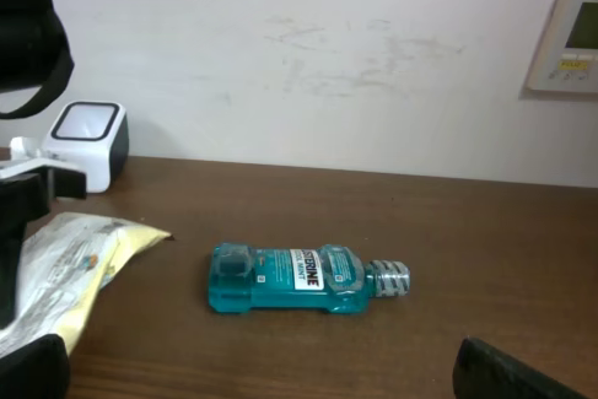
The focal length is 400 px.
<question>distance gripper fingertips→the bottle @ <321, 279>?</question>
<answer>24.5 centimetres</answer>
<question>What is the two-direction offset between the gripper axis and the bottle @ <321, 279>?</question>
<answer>right 5.0 centimetres / down 11.9 centimetres</answer>
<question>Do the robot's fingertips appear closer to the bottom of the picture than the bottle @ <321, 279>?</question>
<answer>yes</answer>
